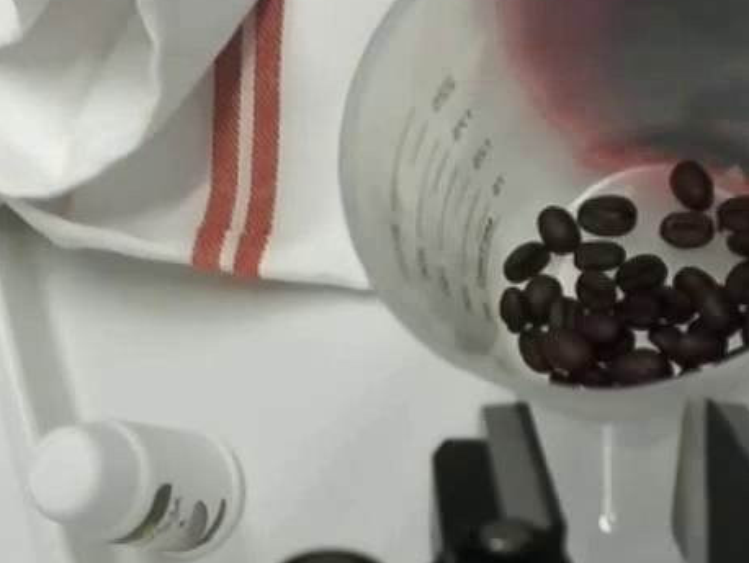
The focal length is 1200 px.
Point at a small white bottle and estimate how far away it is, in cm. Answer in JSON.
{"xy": [138, 483], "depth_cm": 36.4}
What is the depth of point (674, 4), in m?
0.20
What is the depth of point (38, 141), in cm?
42.1
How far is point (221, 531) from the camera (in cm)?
40.6
